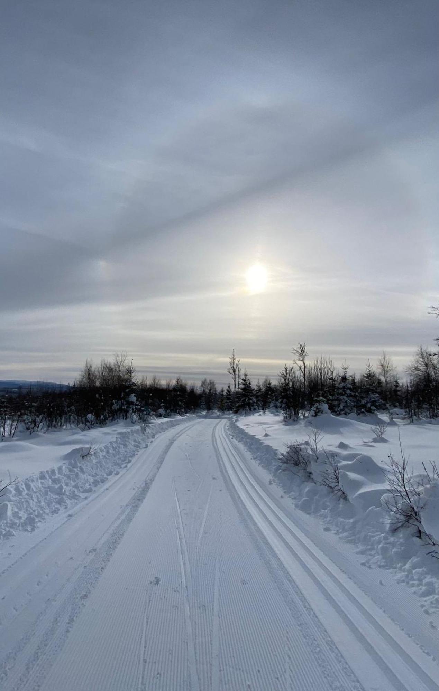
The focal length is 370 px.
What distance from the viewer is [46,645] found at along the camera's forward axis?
3355 mm

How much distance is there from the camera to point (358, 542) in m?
5.89

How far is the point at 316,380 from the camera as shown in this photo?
166 feet

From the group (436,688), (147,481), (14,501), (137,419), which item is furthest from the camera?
(137,419)

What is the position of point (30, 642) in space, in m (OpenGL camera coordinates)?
(-1.72, -2.71, -3.39)

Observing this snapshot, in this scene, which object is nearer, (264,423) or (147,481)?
(147,481)

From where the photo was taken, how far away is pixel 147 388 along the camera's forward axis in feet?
160

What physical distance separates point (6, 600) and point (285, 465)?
8511 millimetres

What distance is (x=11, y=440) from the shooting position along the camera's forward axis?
18375 millimetres

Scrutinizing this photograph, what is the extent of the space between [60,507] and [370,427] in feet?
62.4

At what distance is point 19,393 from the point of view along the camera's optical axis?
3794cm

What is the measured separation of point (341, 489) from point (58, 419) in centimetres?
2501

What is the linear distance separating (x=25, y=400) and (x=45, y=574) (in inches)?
1017

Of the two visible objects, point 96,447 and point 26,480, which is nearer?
point 26,480

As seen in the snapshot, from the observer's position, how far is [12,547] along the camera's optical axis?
5.51 metres

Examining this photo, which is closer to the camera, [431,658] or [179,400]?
[431,658]

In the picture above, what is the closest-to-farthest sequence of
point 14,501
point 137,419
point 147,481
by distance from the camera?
point 14,501 < point 147,481 < point 137,419

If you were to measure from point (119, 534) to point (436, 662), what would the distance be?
4.56 metres

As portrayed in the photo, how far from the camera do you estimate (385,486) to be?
7242 mm

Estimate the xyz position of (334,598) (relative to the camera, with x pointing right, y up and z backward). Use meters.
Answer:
(1.32, -2.90, -4.25)

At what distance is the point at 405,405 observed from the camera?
41.8 metres

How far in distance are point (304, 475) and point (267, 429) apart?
14014 millimetres

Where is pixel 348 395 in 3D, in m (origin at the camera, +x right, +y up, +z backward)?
(12.09, -4.67, -34.72)
